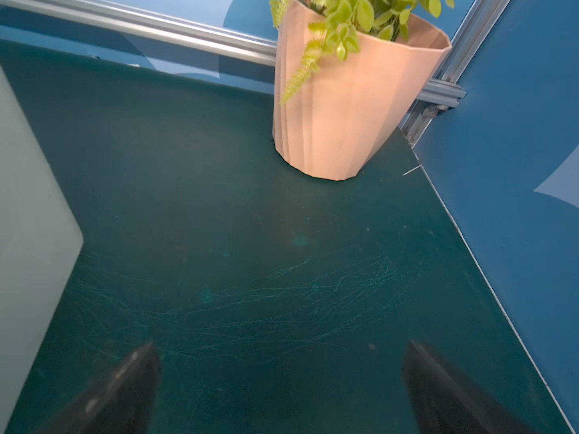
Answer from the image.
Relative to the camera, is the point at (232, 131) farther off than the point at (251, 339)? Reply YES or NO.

YES.

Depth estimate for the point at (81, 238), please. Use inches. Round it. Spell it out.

Nine inches.

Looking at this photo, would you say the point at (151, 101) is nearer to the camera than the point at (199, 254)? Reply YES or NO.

NO.

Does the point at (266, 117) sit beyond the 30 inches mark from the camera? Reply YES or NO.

NO.

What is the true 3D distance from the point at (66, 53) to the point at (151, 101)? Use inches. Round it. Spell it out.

Seven inches.

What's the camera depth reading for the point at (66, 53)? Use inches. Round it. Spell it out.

Seventeen inches.

